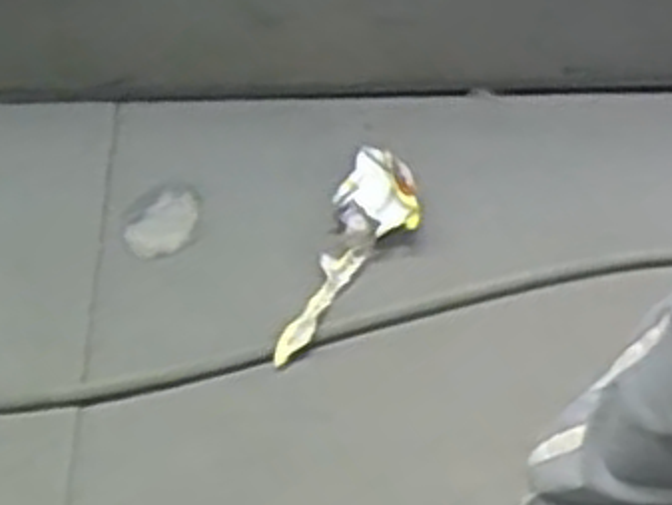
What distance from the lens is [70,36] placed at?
46.70 inches

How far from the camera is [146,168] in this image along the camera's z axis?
1.219 metres

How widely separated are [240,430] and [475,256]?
0.280 meters

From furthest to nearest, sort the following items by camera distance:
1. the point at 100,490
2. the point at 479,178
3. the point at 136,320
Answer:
the point at 479,178 > the point at 136,320 > the point at 100,490

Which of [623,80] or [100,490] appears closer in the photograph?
[100,490]

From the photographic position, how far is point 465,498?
3.402 ft

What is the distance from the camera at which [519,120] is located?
1280 millimetres

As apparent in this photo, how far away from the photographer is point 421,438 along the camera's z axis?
105.9cm

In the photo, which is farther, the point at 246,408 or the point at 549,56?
the point at 549,56

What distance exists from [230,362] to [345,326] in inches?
4.15

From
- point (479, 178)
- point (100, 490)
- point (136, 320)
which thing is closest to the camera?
point (100, 490)

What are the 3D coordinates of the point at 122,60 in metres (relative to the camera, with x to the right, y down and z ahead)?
(-0.205, -0.184, 1.222)

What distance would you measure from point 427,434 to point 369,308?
12.6 centimetres

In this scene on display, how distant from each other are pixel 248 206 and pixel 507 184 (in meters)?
0.248

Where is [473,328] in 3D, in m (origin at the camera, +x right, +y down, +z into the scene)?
(0.121, 0.067, 1.118)

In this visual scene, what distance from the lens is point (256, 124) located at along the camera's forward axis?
49.66 inches

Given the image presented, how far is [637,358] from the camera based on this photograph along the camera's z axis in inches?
28.66

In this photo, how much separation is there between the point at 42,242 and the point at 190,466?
0.311 meters

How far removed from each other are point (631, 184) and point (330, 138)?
292 millimetres

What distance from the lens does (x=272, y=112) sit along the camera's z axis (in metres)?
1.267

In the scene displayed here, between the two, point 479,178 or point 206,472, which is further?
point 479,178

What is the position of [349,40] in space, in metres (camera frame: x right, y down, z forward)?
(0.014, -0.210, 1.262)

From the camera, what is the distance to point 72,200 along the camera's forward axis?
1.218 meters
